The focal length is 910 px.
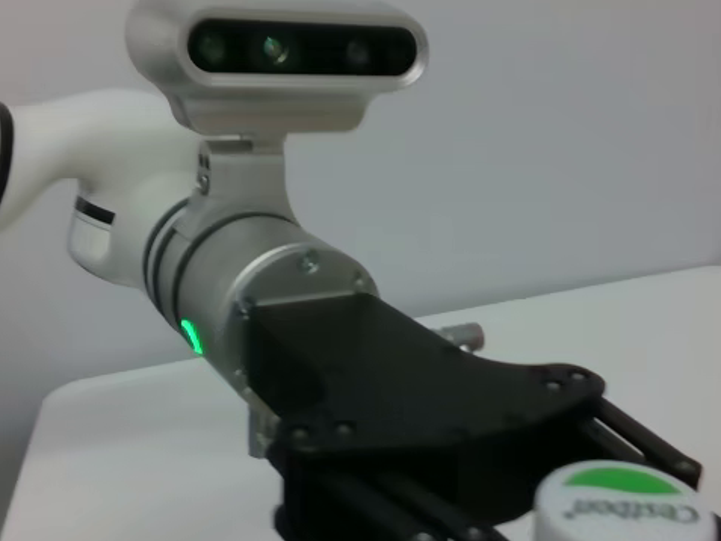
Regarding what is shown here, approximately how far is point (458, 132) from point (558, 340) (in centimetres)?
18.5

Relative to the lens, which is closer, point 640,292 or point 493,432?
point 493,432

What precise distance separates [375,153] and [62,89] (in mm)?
241

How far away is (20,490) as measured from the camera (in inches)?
24.08

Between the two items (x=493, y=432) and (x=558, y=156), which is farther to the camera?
(x=558, y=156)

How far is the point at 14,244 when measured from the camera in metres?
0.71

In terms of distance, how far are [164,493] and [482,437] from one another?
0.44 m

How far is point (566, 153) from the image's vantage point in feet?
2.50

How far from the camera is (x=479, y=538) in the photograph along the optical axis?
6.12 inches

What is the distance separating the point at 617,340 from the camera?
71.1cm

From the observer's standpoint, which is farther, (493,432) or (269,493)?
(269,493)

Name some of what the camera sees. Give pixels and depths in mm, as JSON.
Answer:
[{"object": "cap", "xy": [625, 519], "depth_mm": 151}]

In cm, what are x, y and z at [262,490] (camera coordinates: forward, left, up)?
(57.8, 6.2, -13.9)

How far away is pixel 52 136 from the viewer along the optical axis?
1.288 feet

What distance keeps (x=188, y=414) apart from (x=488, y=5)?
0.39 meters

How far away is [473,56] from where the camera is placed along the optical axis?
2.362ft

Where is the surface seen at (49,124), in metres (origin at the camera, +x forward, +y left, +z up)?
(0.394, 0.133, 0.062)

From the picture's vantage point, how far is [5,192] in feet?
1.26
